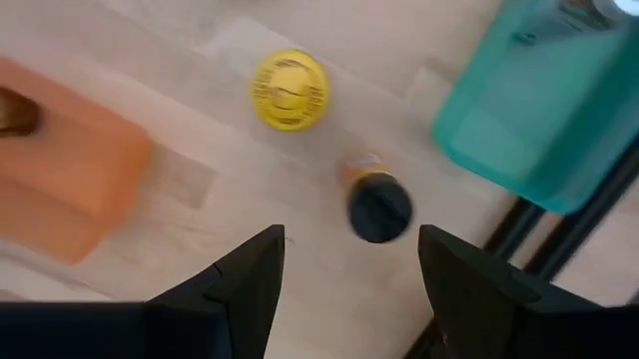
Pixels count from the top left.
What's the camera depth reading for the spot at (74, 107), in centimetres? Use a full sentence.
Answer:
The camera's distance to the spot at (74, 107) comes out to 29.6 cm.
How far from the camera would you say the spot at (428, 154) is, in centimetres? Use a full sentence.
Answer:
The spot at (428, 154) sits 31.3 cm from the camera.
Please tell me the depth of the spot at (483, 45) as seen from the camera. Report lengths in centimetres. Use a full sentence.
Answer:
The distance between the lens and the spot at (483, 45) is 28.5 cm.
